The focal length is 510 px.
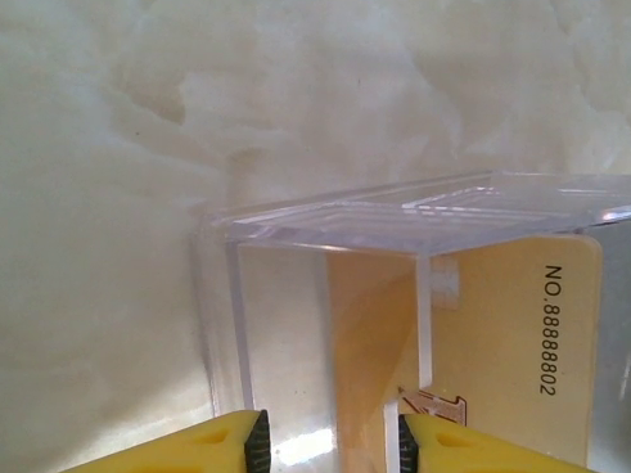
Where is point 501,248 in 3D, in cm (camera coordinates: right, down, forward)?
(3.8, 0.3, 10.2)

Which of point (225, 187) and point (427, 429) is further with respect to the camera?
point (225, 187)

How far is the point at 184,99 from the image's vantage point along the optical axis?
0.098m

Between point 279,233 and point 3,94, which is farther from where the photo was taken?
point 279,233

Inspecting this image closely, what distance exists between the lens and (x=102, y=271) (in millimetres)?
94

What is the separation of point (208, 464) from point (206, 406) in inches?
1.63

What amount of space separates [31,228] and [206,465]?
50 millimetres

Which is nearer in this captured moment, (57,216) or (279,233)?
(57,216)

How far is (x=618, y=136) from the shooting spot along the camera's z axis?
0.191m

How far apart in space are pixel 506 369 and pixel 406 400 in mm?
24

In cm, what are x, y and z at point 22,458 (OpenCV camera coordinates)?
(-5.3, 4.0, 9.0)

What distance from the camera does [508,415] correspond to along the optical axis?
0.352 ft

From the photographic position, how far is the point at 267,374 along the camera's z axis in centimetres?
11.7

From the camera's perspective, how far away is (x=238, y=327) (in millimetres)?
111

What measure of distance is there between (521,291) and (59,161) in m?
0.091

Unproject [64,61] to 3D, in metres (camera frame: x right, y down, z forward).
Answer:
(-0.042, -0.029, 0.086)

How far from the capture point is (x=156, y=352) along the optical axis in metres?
0.101

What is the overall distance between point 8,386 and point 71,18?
2.50 inches

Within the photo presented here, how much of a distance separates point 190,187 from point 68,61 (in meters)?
0.030

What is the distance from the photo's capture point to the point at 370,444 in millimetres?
122

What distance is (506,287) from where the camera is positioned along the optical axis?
0.339 feet
